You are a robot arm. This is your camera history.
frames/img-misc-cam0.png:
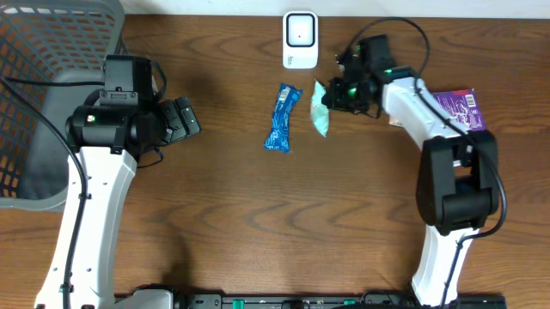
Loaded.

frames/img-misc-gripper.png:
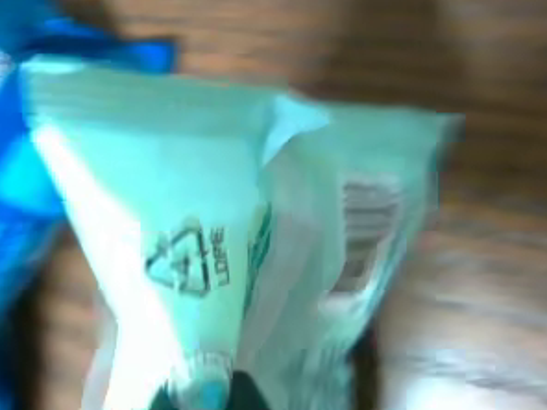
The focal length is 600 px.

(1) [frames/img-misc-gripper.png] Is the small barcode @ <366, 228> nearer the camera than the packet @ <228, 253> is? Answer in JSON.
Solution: {"answer": false}
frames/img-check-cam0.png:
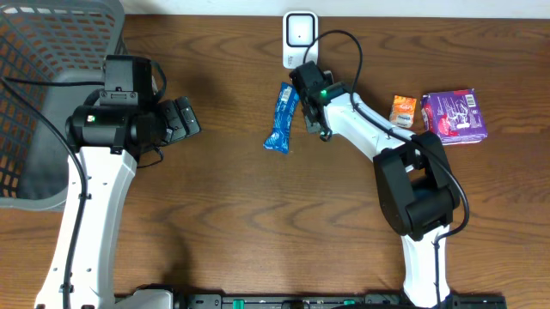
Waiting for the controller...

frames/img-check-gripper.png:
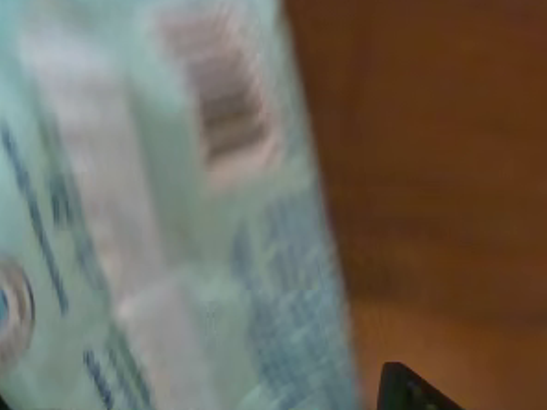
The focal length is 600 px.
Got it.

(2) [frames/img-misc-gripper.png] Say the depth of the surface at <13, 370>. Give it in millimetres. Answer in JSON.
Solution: {"answer_mm": 180}
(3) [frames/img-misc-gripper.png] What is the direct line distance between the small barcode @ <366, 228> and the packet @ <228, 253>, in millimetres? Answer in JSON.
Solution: {"answer_mm": 38}
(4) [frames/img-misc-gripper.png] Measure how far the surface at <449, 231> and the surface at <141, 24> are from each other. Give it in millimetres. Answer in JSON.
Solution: {"answer_mm": 89}
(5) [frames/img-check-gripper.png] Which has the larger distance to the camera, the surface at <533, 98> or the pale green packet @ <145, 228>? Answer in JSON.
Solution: {"answer": "surface at <533, 98>"}
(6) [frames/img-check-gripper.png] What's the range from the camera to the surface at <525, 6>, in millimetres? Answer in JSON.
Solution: {"answer_mm": 142}
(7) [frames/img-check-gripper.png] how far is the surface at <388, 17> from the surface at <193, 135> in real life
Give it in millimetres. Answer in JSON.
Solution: {"answer_mm": 49}
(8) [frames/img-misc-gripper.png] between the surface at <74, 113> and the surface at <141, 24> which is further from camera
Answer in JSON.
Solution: {"answer": "surface at <141, 24>"}
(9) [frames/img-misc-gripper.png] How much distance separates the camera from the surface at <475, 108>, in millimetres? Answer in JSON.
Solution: {"answer_mm": 125}
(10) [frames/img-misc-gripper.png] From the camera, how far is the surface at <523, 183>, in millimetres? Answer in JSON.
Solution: {"answer_mm": 124}
